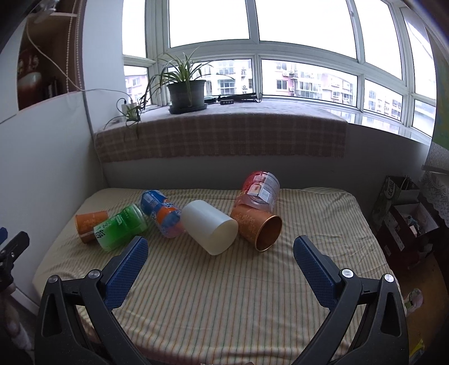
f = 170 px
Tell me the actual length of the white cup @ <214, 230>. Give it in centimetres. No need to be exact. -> I'd put the white cup @ <214, 230> at 11 centimetres.
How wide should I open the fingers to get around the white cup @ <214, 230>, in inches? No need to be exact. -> About 3 inches.
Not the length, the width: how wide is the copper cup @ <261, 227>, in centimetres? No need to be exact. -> 6 centimetres, roughly.
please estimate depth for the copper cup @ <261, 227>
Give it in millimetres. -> 267 millimetres, roughly.
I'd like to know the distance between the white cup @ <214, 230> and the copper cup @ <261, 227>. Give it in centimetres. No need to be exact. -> About 7 centimetres, straight-line.
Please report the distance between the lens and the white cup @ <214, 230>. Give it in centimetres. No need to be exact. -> Depth: 26 centimetres.
